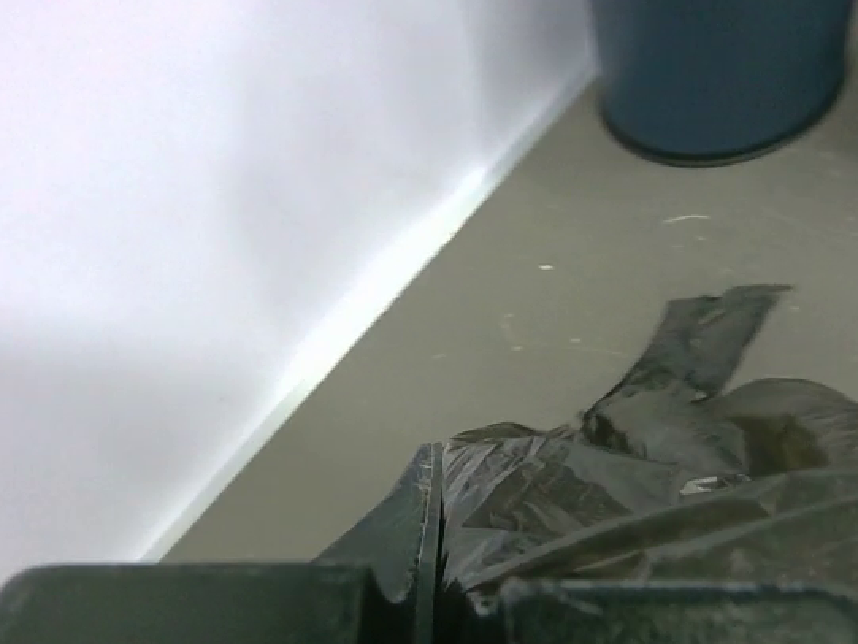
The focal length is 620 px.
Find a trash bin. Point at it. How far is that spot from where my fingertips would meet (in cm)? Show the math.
Where the fingertips would meet: at (443, 460), depth: about 14.9 cm
Trash bin: at (711, 81), depth: about 52.5 cm
Forward = object depth - fingertip depth = 52.5 - 14.9 = 37.6 cm
Right of the fingertips: about 23.1 cm
Down from the fingertips: about -27.4 cm
Straight-line distance = sqrt(forward^2 + right^2 + down^2) = sqrt(37.6^2 + 23.1^2 + (-27.4)^2) = 51.9 cm
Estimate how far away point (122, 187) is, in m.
0.459
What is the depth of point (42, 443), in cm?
51.0
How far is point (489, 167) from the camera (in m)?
0.693
